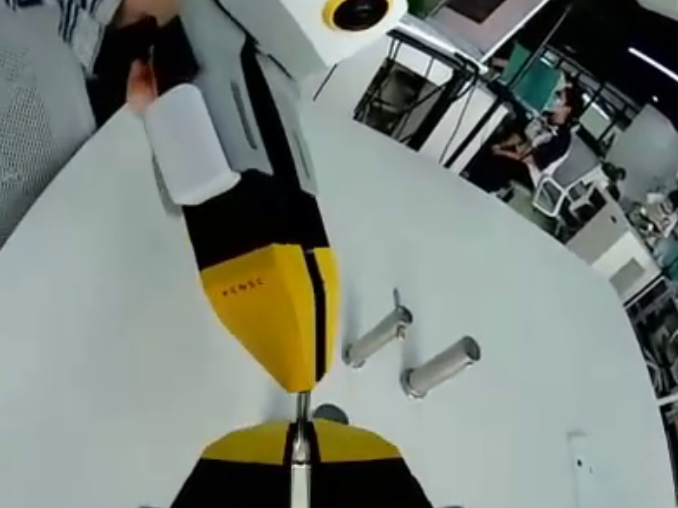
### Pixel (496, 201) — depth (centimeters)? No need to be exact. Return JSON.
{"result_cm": 65}

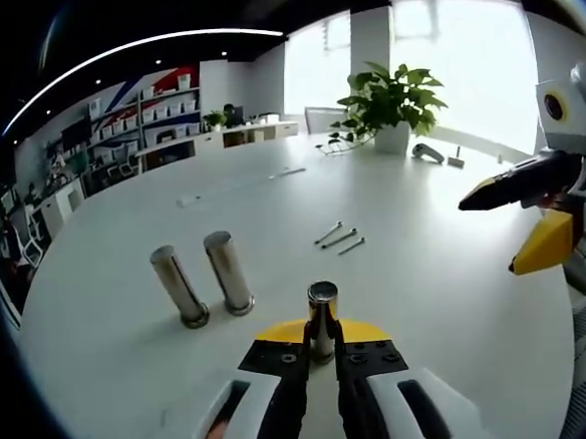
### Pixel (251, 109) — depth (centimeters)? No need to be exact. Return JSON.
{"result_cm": 499}

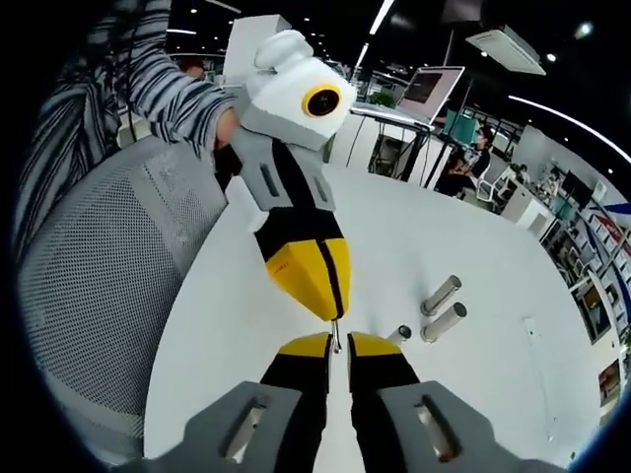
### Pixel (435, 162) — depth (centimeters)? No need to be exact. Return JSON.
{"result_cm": 160}

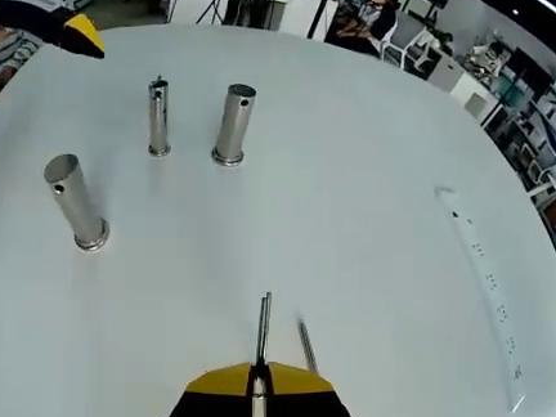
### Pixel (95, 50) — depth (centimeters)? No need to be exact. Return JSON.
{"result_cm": 15}

